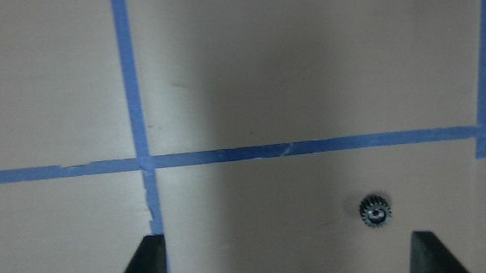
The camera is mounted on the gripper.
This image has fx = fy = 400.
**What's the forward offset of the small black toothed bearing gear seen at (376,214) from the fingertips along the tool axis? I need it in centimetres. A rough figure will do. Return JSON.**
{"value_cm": 13}

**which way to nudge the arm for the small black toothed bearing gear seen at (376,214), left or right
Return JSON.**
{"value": "right"}

